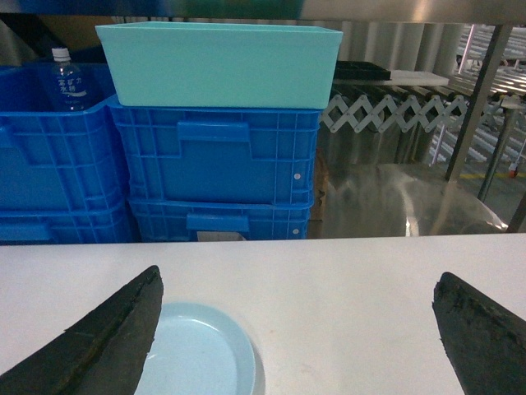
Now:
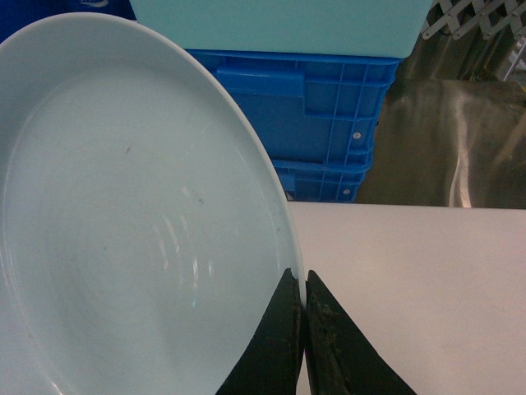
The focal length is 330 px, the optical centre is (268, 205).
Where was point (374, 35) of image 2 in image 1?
[297, 92]
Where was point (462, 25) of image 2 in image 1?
[384, 122]
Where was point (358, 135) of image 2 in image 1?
[298, 176]
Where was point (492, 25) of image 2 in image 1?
[406, 121]
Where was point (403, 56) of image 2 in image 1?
[322, 107]
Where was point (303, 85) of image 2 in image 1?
[248, 131]
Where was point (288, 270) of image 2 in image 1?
on the gripper
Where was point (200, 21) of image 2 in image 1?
[164, 84]
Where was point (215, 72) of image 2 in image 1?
[176, 123]
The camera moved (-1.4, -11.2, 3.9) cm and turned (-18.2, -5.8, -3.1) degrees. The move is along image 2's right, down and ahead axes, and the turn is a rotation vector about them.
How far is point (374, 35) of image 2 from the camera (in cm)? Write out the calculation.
Match in image 1: (297, 92)
Lens distortion: small
Without the rotation = (297, 92) rotated by (18.2, 5.8, 3.1) degrees = (351, -45)
Shift in y = -45 − 35 = -80 px
Pixels from centre = -45 − 205 = -250 px
Depth = (focal length × move down − pixels from centre × move ahead) / shift = (330 × (-11.2) − (-250) × 3.9) / (-80) = (-3696 − (-975)) / (-80) = -2721 / (-80) = 34.0 cm
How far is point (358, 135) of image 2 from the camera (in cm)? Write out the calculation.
Match in image 1: (298, 176)
Lens distortion: small
Without the rotation = (298, 176) rotated by (18.2, 5.8, 3.1) degrees = (341, 65)
Shift in y = 65 − 135 = -70 px
Pixels from centre = 65 − 205 = -140 px
Depth = (focal length × move down − pixels from centre × move ahead) / shift = (330 × (-11.2) − (-140) × 3.9) / (-70) = (-3696 − (-546)) / (-70) = -3150 / (-70) = 45.0 cm
